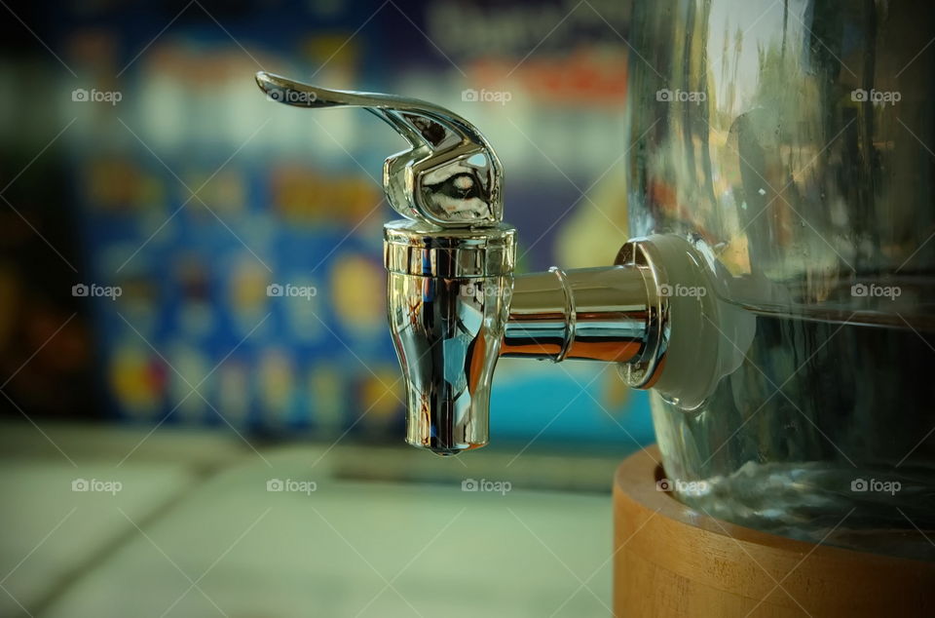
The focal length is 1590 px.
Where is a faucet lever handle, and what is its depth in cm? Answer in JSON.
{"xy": [430, 161], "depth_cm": 28.5}
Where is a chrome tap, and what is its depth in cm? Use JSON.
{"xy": [498, 302], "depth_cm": 29.5}
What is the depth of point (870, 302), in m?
0.289
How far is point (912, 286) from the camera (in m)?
0.288
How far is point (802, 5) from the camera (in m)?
0.291
